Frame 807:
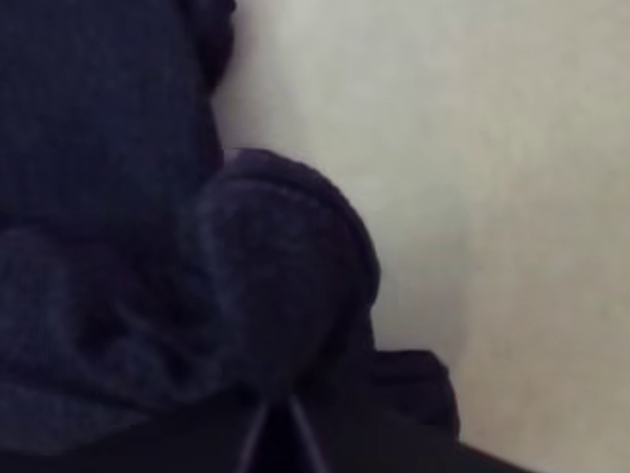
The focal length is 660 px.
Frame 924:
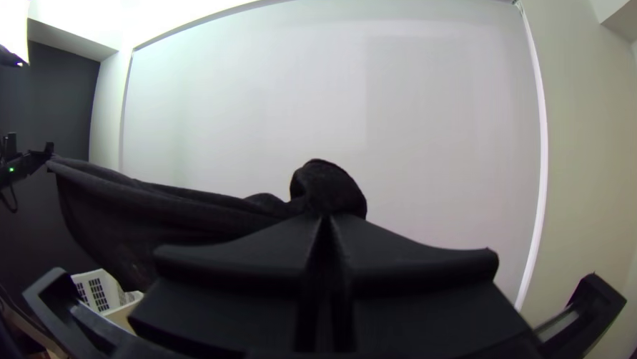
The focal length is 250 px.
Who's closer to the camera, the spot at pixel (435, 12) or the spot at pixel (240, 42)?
The spot at pixel (435, 12).
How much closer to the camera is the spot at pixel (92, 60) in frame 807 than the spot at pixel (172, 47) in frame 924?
625 millimetres.
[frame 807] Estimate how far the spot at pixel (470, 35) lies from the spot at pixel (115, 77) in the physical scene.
127 millimetres.
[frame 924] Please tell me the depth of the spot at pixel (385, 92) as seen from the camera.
668 millimetres.
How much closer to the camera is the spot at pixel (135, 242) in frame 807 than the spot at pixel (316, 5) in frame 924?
483 millimetres.
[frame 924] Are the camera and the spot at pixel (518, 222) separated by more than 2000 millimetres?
No.
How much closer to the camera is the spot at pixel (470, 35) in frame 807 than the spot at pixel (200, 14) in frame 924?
552 millimetres.
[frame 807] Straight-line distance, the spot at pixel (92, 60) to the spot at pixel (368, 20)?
101 millimetres.
